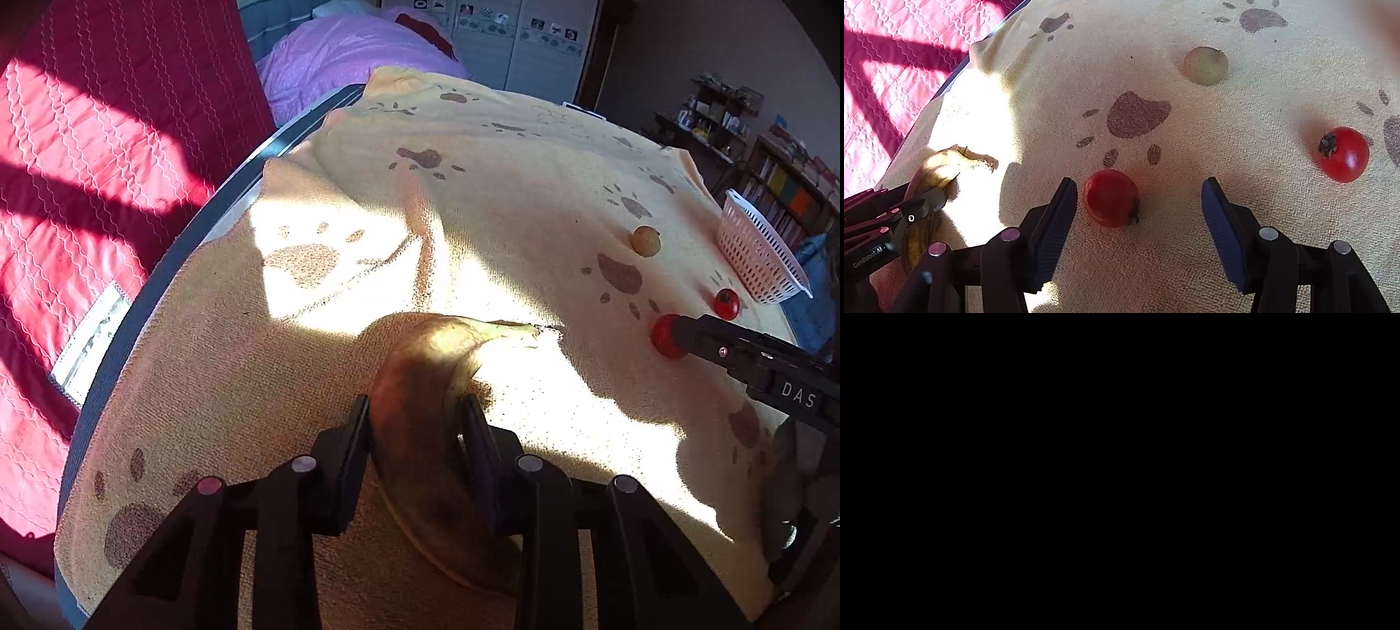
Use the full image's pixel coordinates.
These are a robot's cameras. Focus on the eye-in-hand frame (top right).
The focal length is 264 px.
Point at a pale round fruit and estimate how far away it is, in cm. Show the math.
Pixel: (1204, 65)
Endpoints: (1182, 62), (1228, 69)
Apparent span = sqrt((1228 - 1182)^2 + (69 - 62)^2) = 47 px
True span ≈ 3.1 cm
Distance = focal length * true span / apparent span = 264 * 3.1 / 47 = 17.4 cm
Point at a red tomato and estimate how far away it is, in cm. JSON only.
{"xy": [1109, 197], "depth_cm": 12.2}
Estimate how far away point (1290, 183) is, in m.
0.119
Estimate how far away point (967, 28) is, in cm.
73.4
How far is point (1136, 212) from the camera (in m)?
0.127
